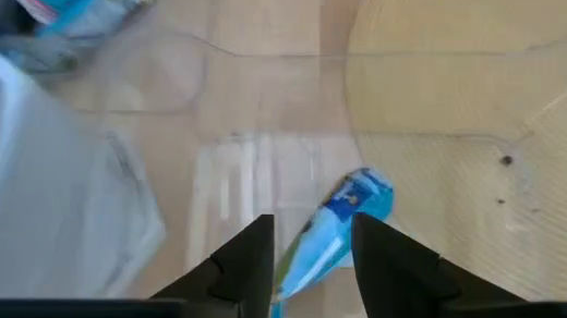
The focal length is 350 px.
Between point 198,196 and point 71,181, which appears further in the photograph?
point 198,196

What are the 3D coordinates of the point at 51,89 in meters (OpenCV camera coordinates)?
(-0.189, -0.056, 0.286)

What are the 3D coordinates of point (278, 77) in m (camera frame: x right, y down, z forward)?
(-0.004, -0.063, 0.277)

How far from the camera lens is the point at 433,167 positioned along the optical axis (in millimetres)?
245

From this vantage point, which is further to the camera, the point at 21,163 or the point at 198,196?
the point at 198,196

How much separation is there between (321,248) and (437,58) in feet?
0.570

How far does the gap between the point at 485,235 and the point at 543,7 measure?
0.619 ft

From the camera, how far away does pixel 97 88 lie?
0.932 ft

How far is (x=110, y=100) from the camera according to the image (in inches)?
11.02

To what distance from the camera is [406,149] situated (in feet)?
0.822

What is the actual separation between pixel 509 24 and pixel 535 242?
0.544ft

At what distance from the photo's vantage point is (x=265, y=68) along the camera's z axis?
0.280 meters

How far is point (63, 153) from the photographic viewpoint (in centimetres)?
14.0

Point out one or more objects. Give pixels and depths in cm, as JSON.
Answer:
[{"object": "blue bar", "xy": [328, 242], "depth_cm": 20.5}]

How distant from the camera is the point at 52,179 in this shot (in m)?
0.136

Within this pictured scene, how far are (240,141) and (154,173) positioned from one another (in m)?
0.067

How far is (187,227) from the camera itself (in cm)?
24.5

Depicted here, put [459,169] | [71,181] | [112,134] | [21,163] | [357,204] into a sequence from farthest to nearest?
1. [112,134]
2. [459,169]
3. [357,204]
4. [71,181]
5. [21,163]
